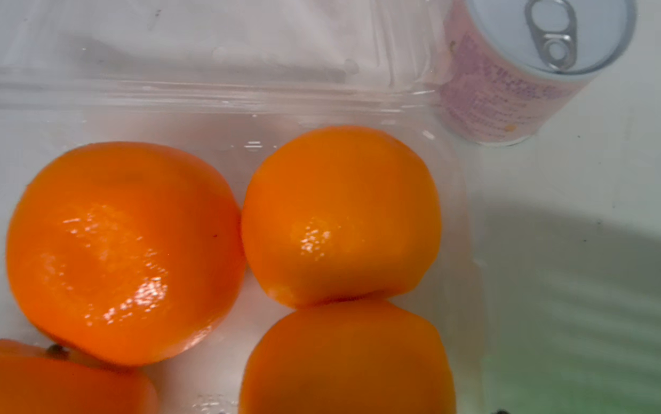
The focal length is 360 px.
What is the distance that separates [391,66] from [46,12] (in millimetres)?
189

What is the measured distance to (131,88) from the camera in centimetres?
20.2

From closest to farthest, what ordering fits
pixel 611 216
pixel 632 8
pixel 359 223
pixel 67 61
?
pixel 359 223 < pixel 632 8 < pixel 611 216 < pixel 67 61

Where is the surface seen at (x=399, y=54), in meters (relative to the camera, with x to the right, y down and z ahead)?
(0.041, -0.081, 0.209)

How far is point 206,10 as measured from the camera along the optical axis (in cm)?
21.5

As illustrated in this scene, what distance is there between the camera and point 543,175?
19.1cm

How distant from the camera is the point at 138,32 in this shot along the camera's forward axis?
21.1cm

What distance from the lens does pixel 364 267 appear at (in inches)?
4.41

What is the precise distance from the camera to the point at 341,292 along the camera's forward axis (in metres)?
0.12

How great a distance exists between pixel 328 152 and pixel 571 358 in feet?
0.51

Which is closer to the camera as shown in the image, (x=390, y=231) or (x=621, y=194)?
(x=390, y=231)

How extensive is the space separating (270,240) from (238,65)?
4.91 inches

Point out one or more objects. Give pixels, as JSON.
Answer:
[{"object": "small round mandarin", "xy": [345, 399]}]

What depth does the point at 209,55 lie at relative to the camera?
0.21 meters

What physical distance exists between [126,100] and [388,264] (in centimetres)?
16.6

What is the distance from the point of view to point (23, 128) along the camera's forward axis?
0.20 m

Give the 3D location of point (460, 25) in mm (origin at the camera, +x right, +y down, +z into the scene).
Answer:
(57, -73, 154)

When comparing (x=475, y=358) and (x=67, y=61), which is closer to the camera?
(x=475, y=358)
